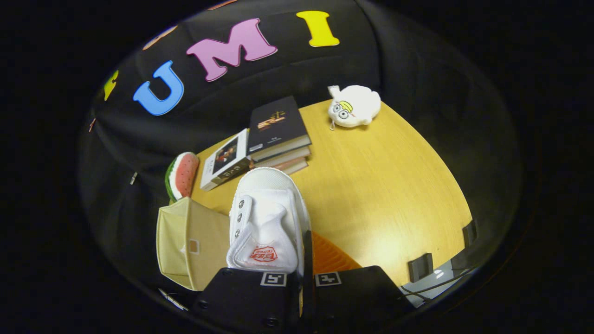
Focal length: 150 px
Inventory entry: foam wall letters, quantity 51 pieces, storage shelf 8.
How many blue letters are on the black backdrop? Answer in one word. One
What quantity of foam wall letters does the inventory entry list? 51 pieces
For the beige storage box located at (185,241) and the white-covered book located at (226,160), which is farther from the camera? The white-covered book.
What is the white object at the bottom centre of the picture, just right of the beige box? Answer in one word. Shoe
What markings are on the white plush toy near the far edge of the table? It has a face with large round eyes and a patch of yellow.
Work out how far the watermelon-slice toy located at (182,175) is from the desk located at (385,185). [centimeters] 75.5 cm.
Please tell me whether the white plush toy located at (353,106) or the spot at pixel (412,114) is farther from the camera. The spot at pixel (412,114).
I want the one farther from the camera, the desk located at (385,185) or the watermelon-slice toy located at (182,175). The watermelon-slice toy.
